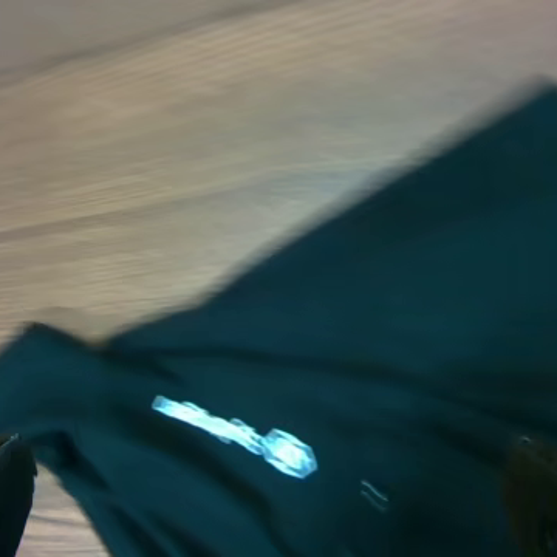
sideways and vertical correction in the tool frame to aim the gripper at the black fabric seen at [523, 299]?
6.0 inches right / 2.6 inches down.
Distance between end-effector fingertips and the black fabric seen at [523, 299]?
10.1 inches.
